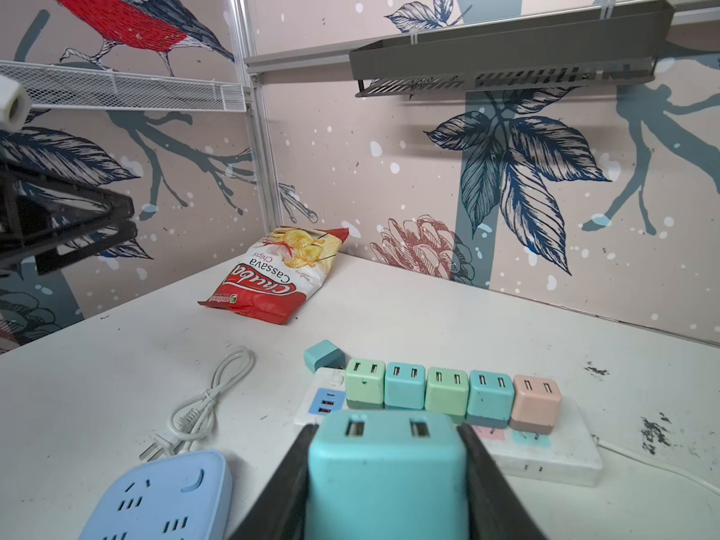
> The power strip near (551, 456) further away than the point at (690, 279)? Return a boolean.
false
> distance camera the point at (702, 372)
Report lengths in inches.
Estimated at 14.5 inches.
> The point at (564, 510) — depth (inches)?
Approximately 10.0 inches.
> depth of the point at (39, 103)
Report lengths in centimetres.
That's 51.8 centimetres.
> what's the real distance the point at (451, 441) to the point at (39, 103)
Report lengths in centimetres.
Close to 73.9 centimetres.
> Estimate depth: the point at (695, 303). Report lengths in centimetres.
The camera is 43.6 centimetres from the point at (695, 303).
